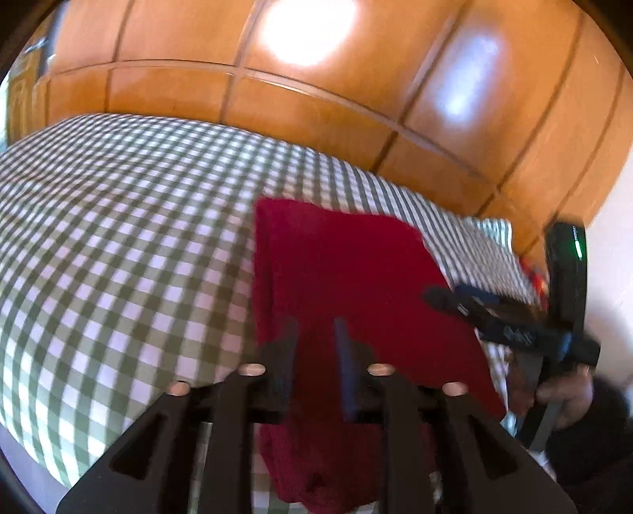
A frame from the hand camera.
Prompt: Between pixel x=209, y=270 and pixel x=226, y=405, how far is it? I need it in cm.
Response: Approximately 16 centimetres.

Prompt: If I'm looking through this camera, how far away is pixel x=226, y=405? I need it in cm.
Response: Roughly 6 centimetres.

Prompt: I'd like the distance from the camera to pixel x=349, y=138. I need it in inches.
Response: Its depth is about 20 inches.

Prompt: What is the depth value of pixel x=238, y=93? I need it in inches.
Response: That's 17 inches.

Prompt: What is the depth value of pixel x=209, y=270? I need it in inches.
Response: 8 inches, roughly.

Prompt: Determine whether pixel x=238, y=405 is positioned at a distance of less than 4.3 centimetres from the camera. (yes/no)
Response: no

